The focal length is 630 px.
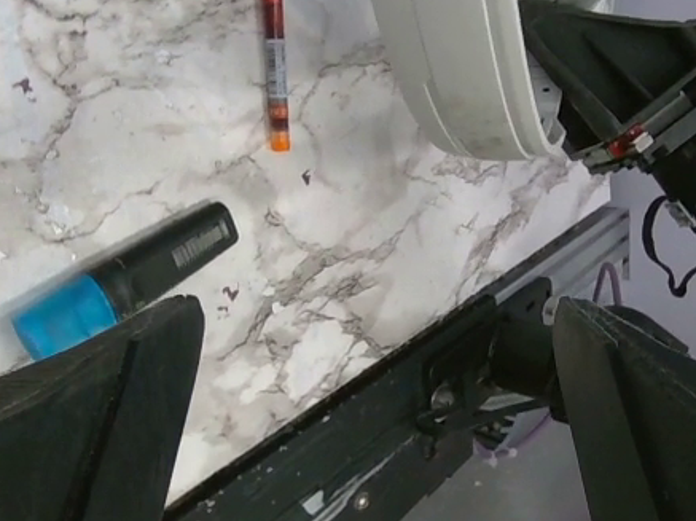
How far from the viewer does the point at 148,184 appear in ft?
0.970

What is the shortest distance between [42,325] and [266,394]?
0.142 metres

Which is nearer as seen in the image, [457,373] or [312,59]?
[312,59]

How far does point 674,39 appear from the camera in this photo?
11.21 inches

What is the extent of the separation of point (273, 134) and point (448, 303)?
0.219 metres

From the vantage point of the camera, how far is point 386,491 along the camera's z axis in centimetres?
46.0

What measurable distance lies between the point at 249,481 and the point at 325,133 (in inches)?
8.09

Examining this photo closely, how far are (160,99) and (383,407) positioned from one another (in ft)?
0.857

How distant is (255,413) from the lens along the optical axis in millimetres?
364

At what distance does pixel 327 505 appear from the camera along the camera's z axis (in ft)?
1.365

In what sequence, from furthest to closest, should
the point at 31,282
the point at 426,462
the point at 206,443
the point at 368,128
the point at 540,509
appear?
the point at 540,509
the point at 426,462
the point at 368,128
the point at 206,443
the point at 31,282

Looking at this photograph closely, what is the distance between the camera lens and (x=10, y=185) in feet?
0.836

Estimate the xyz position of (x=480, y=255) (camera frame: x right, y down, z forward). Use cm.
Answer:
(11.1, -0.4, 51.6)

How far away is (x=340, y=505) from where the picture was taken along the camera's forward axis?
42.5 centimetres

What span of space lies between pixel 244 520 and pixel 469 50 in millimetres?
293

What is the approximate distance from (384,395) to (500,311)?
148 mm

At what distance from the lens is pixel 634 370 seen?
9.5 centimetres

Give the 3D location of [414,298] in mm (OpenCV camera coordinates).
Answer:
(50, 28, 459)

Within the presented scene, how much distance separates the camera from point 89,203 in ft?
0.913

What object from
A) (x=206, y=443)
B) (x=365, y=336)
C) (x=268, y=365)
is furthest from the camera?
(x=365, y=336)

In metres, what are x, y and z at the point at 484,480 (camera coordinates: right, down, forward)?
(0.125, 0.199, 0.566)

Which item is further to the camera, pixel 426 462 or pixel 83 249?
pixel 426 462

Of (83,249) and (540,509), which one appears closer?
(83,249)
